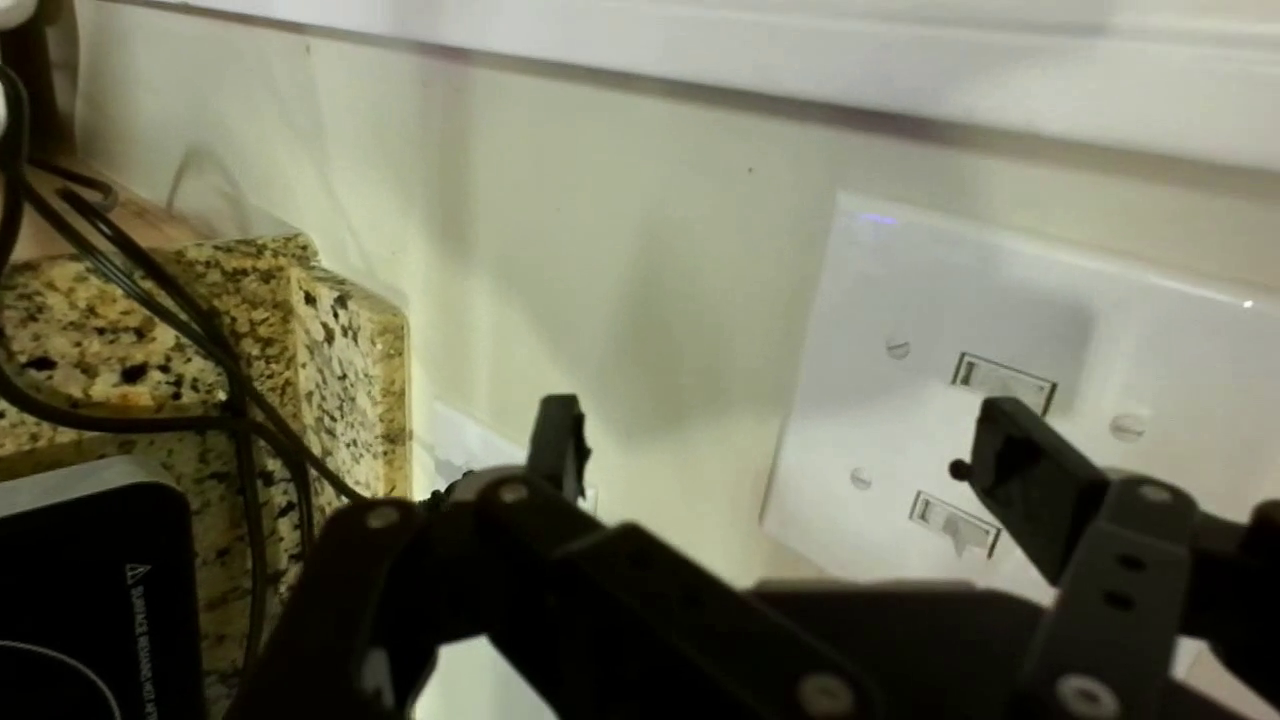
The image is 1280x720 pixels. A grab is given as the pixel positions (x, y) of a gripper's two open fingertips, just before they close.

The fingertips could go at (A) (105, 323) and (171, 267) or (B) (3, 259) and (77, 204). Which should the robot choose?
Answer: A

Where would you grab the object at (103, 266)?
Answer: [[120, 318], [165, 278]]

